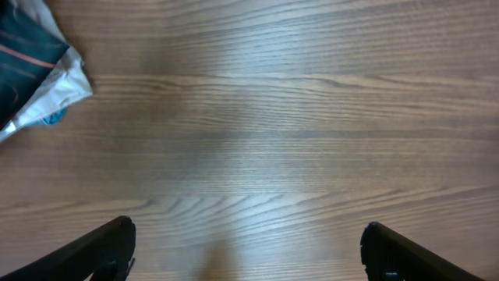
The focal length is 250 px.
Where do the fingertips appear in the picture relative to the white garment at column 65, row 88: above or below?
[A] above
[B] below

B

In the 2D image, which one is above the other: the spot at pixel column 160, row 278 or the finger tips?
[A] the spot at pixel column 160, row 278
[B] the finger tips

B

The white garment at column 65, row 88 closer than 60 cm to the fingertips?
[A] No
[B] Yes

B

